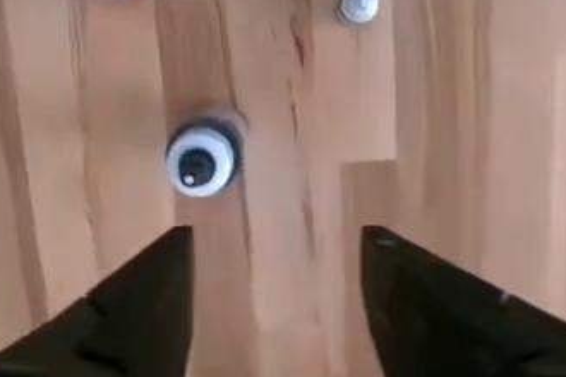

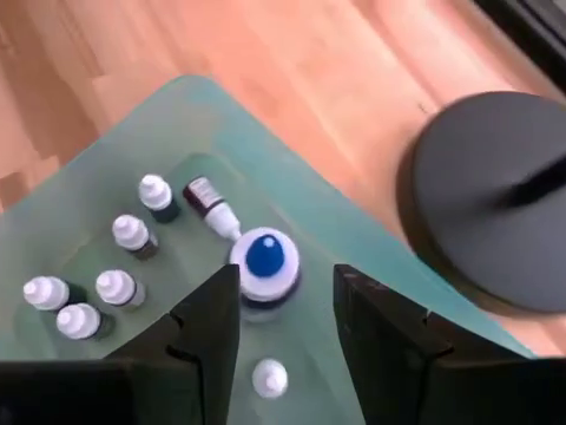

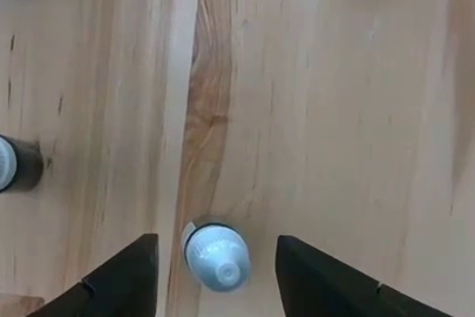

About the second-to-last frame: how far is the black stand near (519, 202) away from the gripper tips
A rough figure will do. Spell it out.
eight inches
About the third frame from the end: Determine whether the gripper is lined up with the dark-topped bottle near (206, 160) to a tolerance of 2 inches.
yes
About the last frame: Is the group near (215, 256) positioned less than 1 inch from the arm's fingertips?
yes
